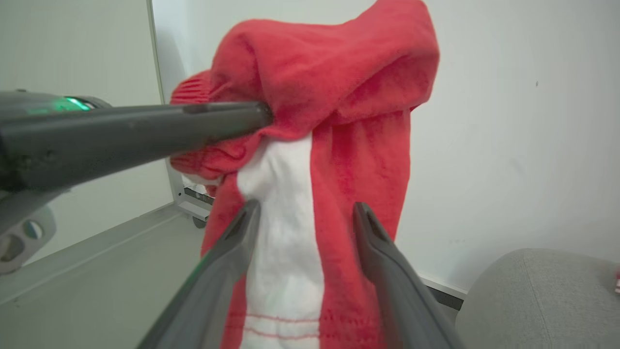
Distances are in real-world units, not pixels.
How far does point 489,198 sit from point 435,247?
190 millimetres

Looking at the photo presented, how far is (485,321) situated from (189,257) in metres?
0.847

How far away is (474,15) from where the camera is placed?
432mm

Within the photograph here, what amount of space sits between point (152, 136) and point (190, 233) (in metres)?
0.996

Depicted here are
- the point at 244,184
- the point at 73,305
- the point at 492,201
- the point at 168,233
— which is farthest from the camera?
the point at 168,233

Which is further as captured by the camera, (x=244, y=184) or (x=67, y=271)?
(x=67, y=271)

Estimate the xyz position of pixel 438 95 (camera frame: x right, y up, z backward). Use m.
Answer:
(0.287, 0.216, -0.511)

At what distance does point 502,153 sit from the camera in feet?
1.606

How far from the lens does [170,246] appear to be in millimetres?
881

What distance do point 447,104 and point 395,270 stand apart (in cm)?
56.3

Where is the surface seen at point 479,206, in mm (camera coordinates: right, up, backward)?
(407, -31, -548)

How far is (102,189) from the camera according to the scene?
74.7cm

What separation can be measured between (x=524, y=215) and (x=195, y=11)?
3.647 feet

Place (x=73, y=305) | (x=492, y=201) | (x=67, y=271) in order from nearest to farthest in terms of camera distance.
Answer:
(x=492, y=201) → (x=73, y=305) → (x=67, y=271)

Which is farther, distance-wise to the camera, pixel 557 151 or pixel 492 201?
pixel 492 201

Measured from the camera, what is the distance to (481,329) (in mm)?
360

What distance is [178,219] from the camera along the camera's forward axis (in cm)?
103.3

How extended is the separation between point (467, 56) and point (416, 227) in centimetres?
41.6

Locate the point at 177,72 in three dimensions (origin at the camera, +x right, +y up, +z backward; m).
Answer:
(-0.523, 0.476, -0.910)

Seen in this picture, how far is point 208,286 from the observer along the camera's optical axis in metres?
0.069

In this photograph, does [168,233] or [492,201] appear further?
[168,233]

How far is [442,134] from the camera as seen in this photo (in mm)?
535

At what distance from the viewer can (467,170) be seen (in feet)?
1.753
